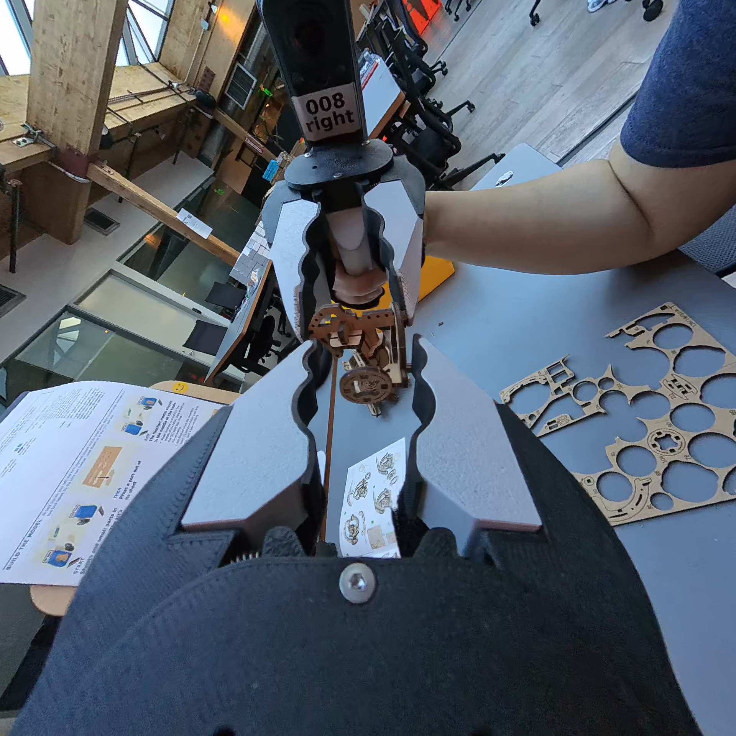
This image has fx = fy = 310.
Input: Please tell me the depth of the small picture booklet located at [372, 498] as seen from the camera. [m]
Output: It's roughly 0.460m from the lens.
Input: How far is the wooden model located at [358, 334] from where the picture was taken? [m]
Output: That's 0.140m.
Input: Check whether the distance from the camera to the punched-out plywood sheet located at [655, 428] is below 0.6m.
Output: yes
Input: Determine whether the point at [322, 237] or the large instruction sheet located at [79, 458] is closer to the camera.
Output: Pretty sure it's the point at [322, 237].
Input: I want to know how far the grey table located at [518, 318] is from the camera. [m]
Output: Somewhere near 0.420m.
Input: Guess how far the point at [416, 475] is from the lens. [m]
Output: Looks like 0.073m.
